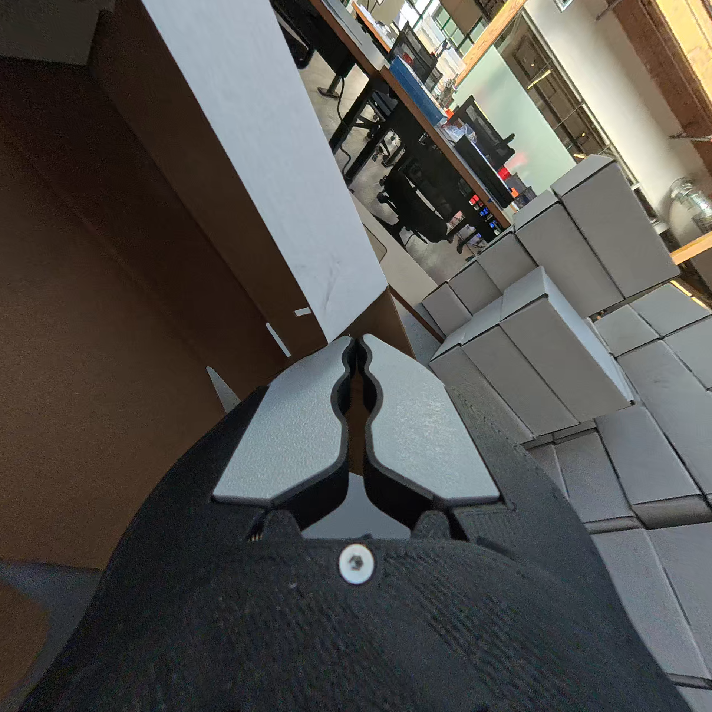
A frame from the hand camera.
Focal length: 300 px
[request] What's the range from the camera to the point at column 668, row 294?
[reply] That's 43.2 cm.
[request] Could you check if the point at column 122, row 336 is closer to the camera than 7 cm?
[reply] No
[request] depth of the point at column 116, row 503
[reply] 14.3 cm, roughly.
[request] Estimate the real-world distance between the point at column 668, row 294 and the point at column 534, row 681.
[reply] My estimate is 59.6 cm.
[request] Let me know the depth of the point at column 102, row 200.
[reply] Estimated at 15.1 cm.
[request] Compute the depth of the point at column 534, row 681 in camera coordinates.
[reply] The point at column 534, row 681 sits about 3.8 cm away.
